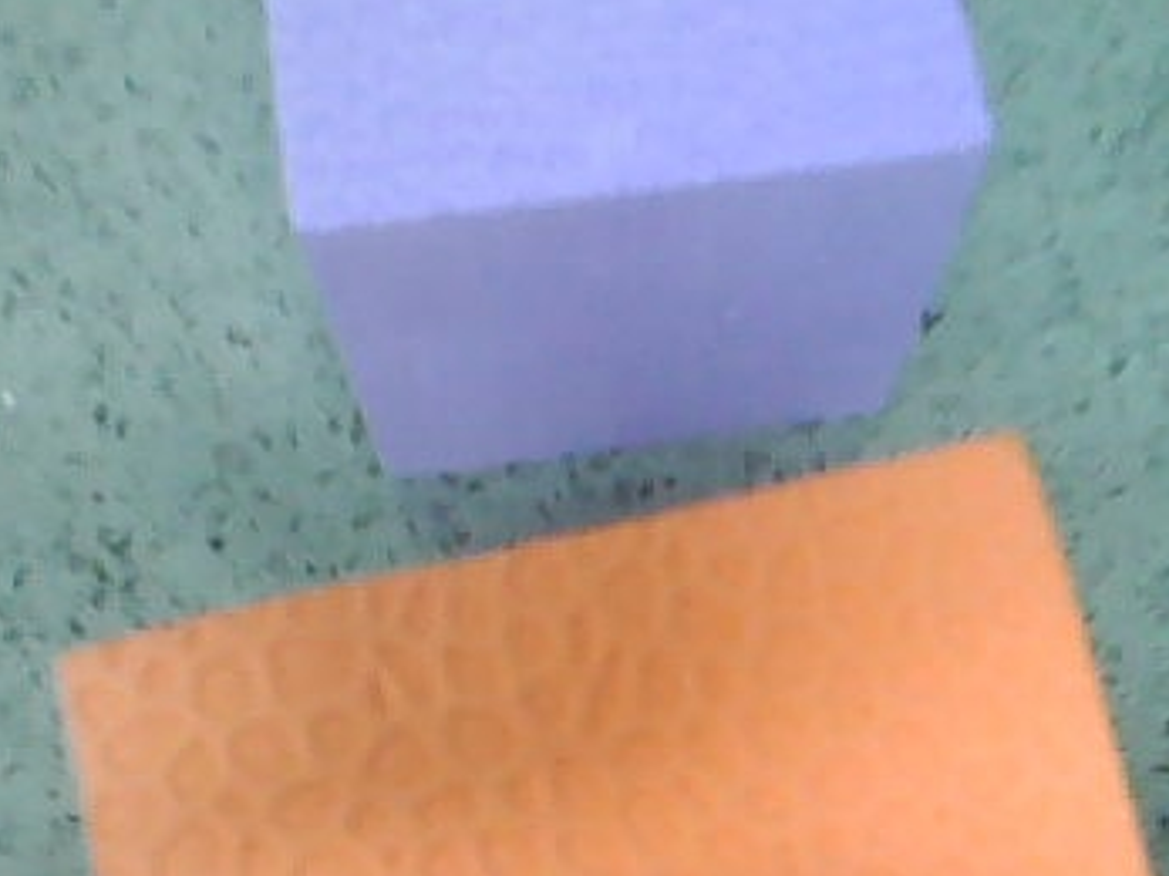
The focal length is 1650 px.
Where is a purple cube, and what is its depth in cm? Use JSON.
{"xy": [638, 146], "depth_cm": 13.7}
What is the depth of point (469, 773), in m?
0.09
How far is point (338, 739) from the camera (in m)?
0.09
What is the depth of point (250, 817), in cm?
9.0
